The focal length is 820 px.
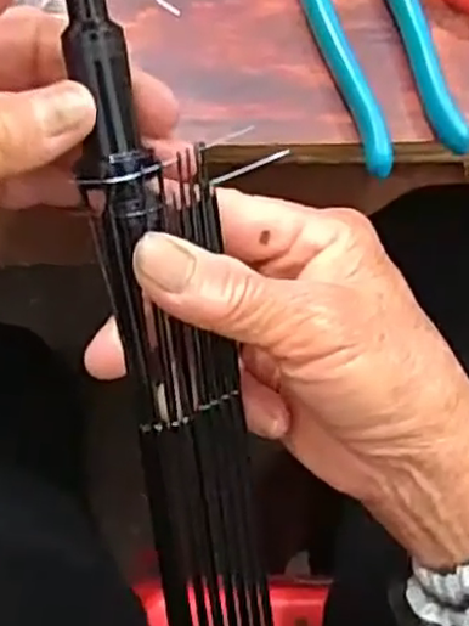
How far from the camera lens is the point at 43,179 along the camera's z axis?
0.888 feet

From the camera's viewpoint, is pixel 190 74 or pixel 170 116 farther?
pixel 190 74

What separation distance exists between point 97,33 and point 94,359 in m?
0.097

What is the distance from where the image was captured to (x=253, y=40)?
0.327 metres

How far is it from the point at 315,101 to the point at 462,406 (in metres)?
0.136

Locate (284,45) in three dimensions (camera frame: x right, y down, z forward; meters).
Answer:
(0.020, -0.106, 0.326)

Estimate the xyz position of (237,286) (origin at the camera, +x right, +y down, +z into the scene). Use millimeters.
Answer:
(1, -8, 242)

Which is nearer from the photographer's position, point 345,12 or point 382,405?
point 382,405

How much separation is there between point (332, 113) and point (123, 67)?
0.104m

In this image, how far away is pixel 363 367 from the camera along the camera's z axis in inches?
9.38

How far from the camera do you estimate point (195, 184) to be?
25.6cm

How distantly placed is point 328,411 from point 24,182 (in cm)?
12.2

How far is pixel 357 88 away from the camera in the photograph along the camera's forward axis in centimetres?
30.8

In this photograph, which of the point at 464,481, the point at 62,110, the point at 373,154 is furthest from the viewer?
the point at 373,154

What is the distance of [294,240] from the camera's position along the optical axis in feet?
0.869

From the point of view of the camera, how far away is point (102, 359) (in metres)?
0.259

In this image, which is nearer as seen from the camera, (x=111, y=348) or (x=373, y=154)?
(x=111, y=348)

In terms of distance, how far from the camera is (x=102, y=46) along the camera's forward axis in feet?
0.768

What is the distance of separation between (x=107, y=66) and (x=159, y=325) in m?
0.078

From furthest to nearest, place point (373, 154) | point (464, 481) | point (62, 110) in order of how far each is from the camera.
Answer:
point (373, 154), point (464, 481), point (62, 110)

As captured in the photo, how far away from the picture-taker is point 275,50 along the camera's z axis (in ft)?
1.068

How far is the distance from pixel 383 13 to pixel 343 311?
15.1 cm

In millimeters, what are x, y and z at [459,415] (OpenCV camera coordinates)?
(69, 31, 250)
